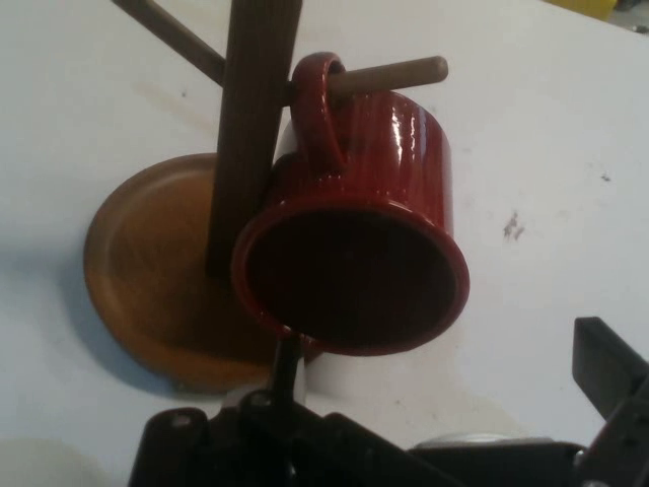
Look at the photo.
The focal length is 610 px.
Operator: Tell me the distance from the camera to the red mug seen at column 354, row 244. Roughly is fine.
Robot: Somewhere near 0.32 meters.
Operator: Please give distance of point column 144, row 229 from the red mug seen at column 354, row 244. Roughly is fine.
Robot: ~0.12 meters
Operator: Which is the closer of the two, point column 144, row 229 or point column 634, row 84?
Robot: The nearer one is point column 144, row 229.
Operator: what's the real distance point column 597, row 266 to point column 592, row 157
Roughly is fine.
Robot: About 0.11 meters apart.
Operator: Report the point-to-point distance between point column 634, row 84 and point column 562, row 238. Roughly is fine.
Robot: About 0.23 meters apart.
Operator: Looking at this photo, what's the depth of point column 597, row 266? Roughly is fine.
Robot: It's about 0.41 meters away.
